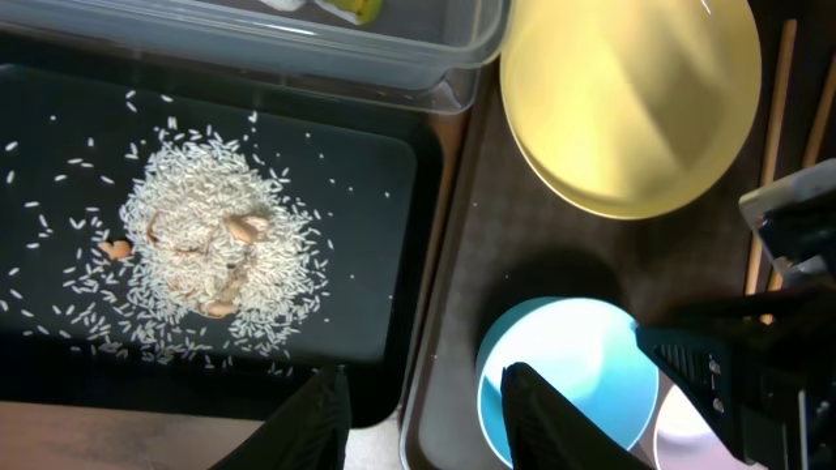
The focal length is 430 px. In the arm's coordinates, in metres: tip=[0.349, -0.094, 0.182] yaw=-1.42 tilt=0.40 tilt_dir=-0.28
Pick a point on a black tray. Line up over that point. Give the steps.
Black tray: pixel (68, 84)
Going straight down, the gripper lands at: (369, 260)
Gap right in the image ≈ -0.172 m
Gap up in the image ≈ 0.105 m
Image right, in the arm's axes = (cos(yaw), sin(yaw)) = (cos(-1.42), sin(-1.42)) = (0.150, -0.989)
Image up, in the arm's axes = (-sin(yaw), cos(yaw)) = (0.989, 0.150)
Move = gap right × image right + gap up × image up = -0.172 × (0.150, -0.989) + 0.105 × (0.989, 0.150) = (0.078, 0.186) m
Goal = tip + move = (0.349, -0.094) + (0.078, 0.186) = (0.427, 0.092) m
Length of the move = √(0.078² + 0.186²) = 0.202 m
Lined up already (within 0.02 m)? 0.202 ≥ 0.02, so no
